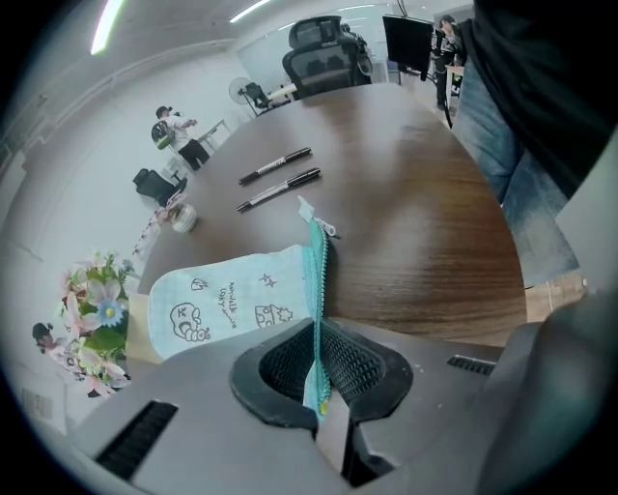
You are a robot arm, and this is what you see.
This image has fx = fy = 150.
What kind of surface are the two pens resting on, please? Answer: They are resting on a brown, wood-look tabletop.
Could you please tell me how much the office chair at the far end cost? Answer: Can't tell from the photo.
which one is more distant the pale blue pencil pouch at pixel column 227, row 296 or point column 203, row 226 Answer: Point column 203, row 226.
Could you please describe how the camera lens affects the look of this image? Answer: Strong fisheye distortion with dark corners.
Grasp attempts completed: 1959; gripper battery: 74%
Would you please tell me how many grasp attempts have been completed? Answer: A total of 1959 grasp attempts have been completed.
